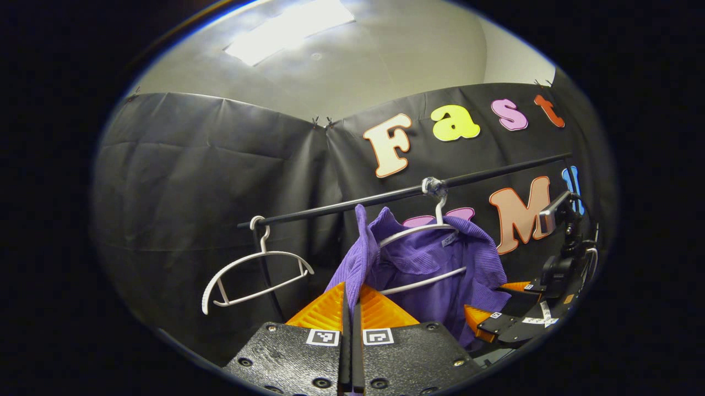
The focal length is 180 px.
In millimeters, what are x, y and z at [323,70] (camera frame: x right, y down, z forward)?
(-299, -1525, 1350)

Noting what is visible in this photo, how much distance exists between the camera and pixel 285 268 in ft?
1.788

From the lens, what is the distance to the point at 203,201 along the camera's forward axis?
411 mm

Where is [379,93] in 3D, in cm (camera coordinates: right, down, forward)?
(26.1, -116.7, 141.2)

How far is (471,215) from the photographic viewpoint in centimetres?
55.0

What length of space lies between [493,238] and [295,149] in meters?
0.998

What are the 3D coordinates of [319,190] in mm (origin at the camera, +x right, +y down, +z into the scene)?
(-166, -52, 886)

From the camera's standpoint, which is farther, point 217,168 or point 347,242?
point 347,242

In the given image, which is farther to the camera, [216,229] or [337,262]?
[337,262]

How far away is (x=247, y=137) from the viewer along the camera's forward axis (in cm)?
59.1

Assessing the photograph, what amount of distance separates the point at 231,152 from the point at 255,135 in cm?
15.6

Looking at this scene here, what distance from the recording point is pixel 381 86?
4.552ft

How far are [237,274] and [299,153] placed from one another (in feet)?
2.262

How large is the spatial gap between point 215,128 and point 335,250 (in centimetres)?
77.8

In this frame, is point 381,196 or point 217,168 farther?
point 217,168

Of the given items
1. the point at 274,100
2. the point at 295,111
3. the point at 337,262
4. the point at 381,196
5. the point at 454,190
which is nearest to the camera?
the point at 381,196

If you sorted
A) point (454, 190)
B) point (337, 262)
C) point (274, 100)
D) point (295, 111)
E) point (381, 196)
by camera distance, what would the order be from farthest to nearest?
point (295, 111), point (274, 100), point (337, 262), point (454, 190), point (381, 196)

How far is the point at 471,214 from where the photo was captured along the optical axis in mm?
551

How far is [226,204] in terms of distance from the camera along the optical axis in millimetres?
485

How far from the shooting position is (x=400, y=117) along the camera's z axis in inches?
30.88

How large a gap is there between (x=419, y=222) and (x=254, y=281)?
67.0 centimetres

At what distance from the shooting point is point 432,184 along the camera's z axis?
25.9cm

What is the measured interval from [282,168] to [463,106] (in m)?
0.917
